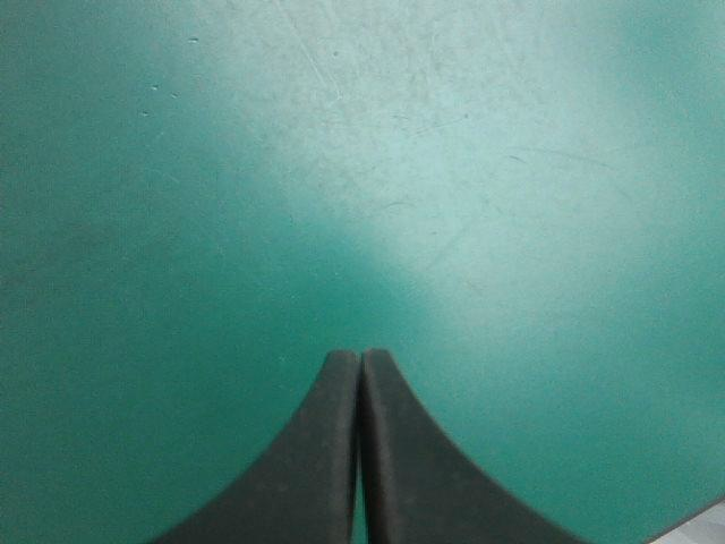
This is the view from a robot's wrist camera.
depth of the spot at <680, 362>
A rough figure will do. Tell me briefly. That's 273 mm.
What distance is the spot at <403, 428> from the camera at? A rough figure will do. Tell me briefly. Roughly 85 mm from the viewpoint.
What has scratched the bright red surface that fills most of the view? The surface is green, not red.
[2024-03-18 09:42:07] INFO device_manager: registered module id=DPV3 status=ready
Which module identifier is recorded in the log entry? The recorded module identifier is DPV3.
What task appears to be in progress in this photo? No particular task is evident, as no object is being handled above the bare surface.
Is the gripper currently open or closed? The gripper appears to be closed, with its two fingers almost touching.
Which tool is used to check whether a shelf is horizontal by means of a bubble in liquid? A spirit level.
